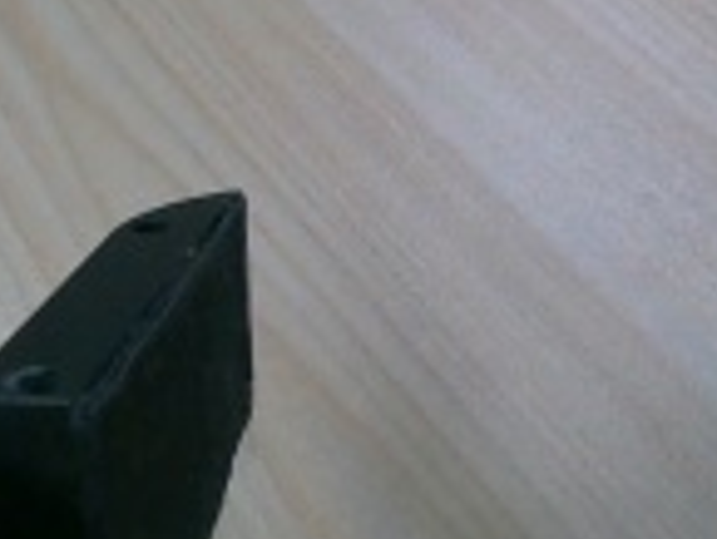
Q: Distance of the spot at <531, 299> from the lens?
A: 13.6 centimetres.
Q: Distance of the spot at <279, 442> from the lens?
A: 13.5 centimetres.
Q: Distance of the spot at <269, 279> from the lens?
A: 14.6 centimetres.
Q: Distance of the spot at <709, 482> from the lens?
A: 12.0 centimetres.
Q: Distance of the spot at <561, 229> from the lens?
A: 14.0 centimetres.
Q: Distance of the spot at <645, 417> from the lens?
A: 12.5 centimetres.
